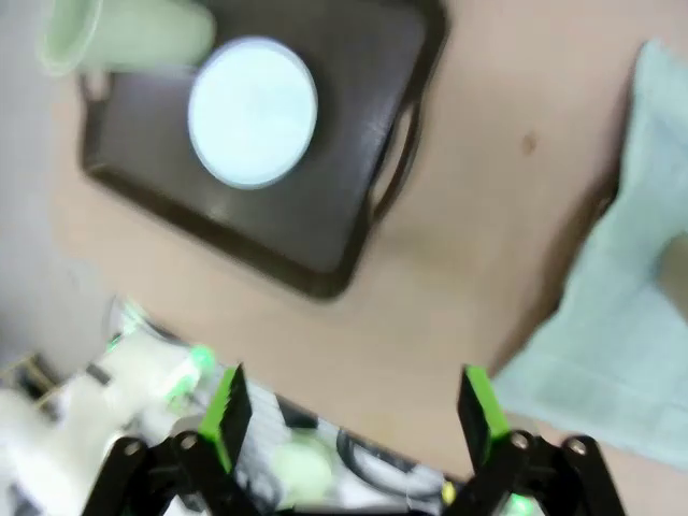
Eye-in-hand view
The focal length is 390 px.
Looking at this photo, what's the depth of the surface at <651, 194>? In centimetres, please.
24.8 centimetres
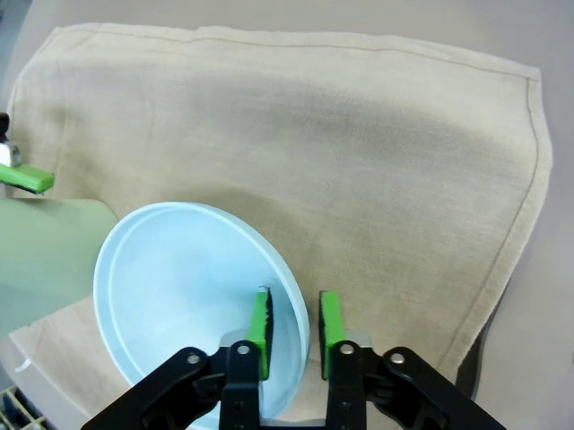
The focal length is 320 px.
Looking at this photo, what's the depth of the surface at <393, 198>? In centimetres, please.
15.3 centimetres
